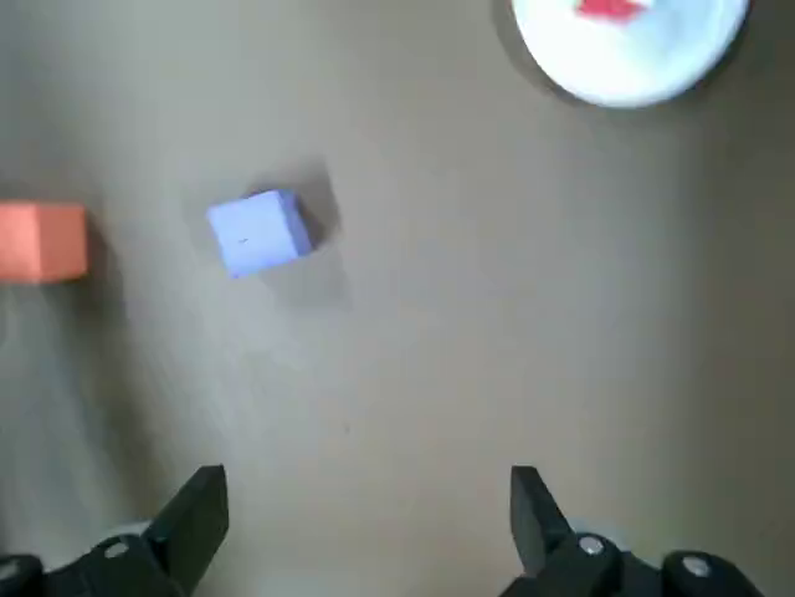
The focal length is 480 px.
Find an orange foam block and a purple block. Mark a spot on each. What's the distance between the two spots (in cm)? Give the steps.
Orange foam block: at (42, 236), depth: about 40.1 cm
Purple block: at (261, 229), depth: about 38.0 cm
Gap across the image: about 19.1 cm
Depth gap = 40.1 - 38.0 = 2.1 cm
Distance = sqrt(gap across the image^2 + depth gap^2) = sqrt(19.1^2 + 2.1^2) = 19.2 cm
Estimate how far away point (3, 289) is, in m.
0.463
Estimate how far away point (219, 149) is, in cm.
43.1
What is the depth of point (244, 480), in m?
0.500
